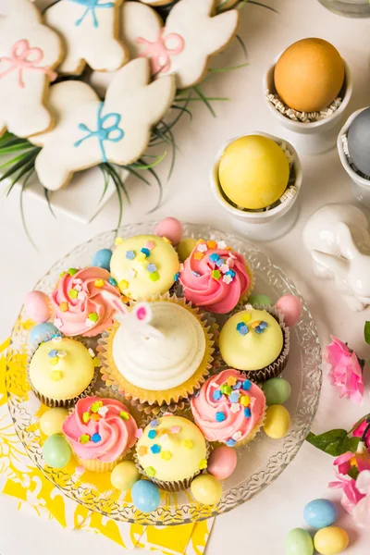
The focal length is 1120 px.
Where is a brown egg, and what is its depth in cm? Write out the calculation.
Position in the image: (309, 75)
Edge pixels: (293, 108), (326, 41)
Size in pixels = √((326 − 293)² + (108 − 41)²) = 75 px
True size ≈ 4.7 cm
Depth = focal length × true size ÷ size in pixels = 1120 × 4.7 ÷ 75 = 70.2 cm
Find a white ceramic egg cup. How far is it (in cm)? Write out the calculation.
Position in the image: (266, 217)
Edge pixels: (240, 137), (272, 240)
Size in pixels = √((272 − 240)² + (240 − 137)²) = 108 px
True size ≈ 7.2 cm
Depth = focal length × true size ÷ size in pixels = 1120 × 7.2 ÷ 108 = 74.7 cm
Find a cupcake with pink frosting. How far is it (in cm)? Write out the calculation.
Position in the image: (229, 409)
Edge pixels: (218, 374), (240, 446)
Size in pixels = √((240 − 218)² + (446 − 374)²) = 75 px
True size ≈ 4.5 cm
Depth = focal length × true size ÷ size in pixels = 1120 × 4.5 ÷ 75 = 67.2 cm
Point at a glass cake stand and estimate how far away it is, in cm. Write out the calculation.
Position in the image: (250, 455)
Edge pixels: (17, 427), (319, 375)
Size in pixels = √((319 − 17)² + (427 − 375)²) = 306 px
True size ≈ 19.0 cm
Depth = focal length × true size ÷ size in pixels = 1120 × 19.0 ÷ 306 = 69.5 cm
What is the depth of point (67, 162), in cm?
74.8
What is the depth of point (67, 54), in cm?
77.0
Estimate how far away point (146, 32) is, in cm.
76.9
